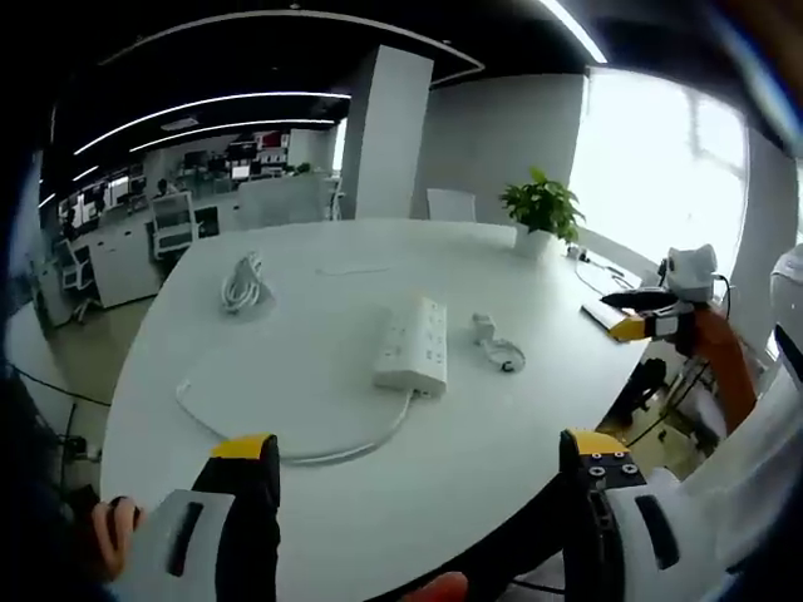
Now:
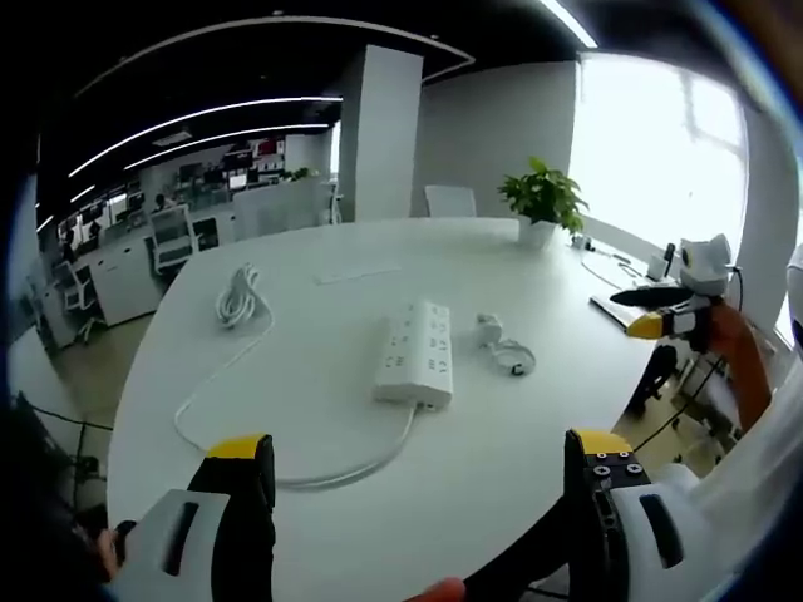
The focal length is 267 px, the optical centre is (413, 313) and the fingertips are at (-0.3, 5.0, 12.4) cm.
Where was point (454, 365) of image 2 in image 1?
[449, 358]
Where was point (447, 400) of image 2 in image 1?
[441, 389]
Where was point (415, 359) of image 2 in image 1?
[413, 349]
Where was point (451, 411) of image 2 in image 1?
[444, 401]
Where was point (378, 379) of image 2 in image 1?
[376, 366]
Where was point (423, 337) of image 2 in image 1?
[421, 330]
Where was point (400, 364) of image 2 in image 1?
[398, 353]
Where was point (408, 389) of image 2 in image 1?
[405, 376]
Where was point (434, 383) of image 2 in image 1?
[430, 372]
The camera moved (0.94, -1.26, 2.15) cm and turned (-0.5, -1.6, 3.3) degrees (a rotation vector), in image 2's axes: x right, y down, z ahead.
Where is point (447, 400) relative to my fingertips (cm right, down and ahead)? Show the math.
Match in image 1: (441, 389)
Lens distortion: too large to triangulate
Depth ≈ 29.9 cm
Right of the camera ≈ 4.0 cm
Down from the camera ≈ 10.1 cm
From the fingertips = (right, down, depth) − fingertips = (4.0, 10.1, 29.9) − (-0.3, 5.0, 12.4) = (4.3, 5.1, 17.5) cm
Between the fingers? no
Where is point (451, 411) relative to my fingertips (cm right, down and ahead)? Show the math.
Match in image 1: (444, 401)
Lens distortion: too large to triangulate
Depth ≈ 29.6 cm
Right of the camera ≈ 4.4 cm
Down from the camera ≈ 11.5 cm
From the fingertips = (right, down, depth) − fingertips = (4.4, 11.5, 29.6) − (-0.3, 5.0, 12.4) = (4.7, 6.5, 17.2) cm
Between the fingers? no
